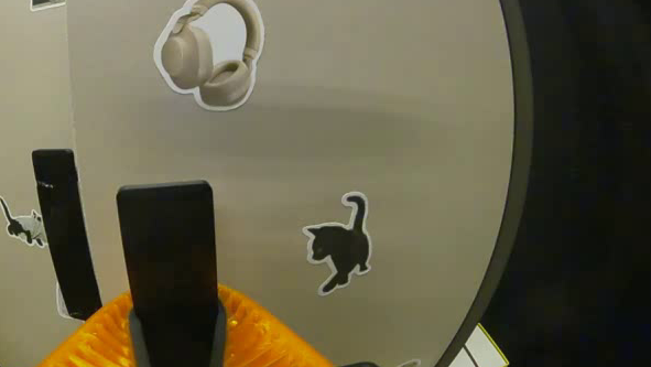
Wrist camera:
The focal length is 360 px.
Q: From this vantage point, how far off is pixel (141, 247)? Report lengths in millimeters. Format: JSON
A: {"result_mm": 108}
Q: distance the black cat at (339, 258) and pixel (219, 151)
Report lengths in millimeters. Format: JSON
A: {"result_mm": 84}
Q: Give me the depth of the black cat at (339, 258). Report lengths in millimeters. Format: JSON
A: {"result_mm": 174}
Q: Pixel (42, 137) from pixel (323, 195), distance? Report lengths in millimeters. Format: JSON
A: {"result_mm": 197}
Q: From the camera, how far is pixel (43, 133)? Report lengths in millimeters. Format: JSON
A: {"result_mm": 183}
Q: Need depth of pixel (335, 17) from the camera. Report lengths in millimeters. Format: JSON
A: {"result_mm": 133}
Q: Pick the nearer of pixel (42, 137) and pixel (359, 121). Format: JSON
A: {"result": "pixel (359, 121)"}
